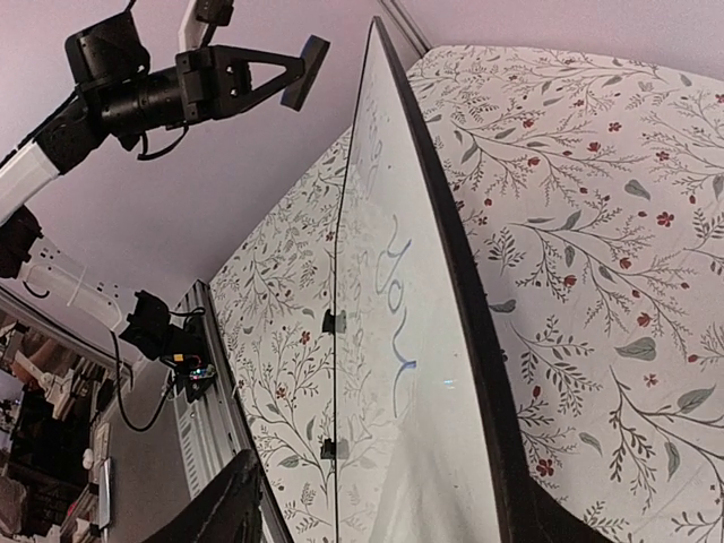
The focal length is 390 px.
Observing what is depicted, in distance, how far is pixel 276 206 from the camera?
746mm

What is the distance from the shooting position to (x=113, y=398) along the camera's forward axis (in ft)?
2.686

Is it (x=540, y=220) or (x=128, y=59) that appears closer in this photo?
(x=128, y=59)

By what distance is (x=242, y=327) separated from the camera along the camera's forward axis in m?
0.587

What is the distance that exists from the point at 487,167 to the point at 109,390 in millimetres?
1020

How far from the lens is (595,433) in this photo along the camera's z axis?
0.229m

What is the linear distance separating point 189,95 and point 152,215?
508 mm

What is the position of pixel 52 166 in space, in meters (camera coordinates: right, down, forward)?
(-0.333, -0.110, 0.310)

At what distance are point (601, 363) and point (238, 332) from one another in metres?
0.510

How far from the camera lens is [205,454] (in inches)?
18.80

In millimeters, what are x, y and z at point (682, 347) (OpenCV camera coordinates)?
(238, 58, 216)

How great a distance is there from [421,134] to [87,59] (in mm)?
332

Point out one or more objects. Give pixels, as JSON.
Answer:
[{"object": "whiteboard", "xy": [436, 373]}]

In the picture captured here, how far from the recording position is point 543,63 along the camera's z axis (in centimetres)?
48.4

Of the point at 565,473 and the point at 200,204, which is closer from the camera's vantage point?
the point at 565,473

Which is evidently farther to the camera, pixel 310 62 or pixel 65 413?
pixel 65 413

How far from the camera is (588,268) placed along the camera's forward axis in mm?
301

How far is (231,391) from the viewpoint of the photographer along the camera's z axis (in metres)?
0.515
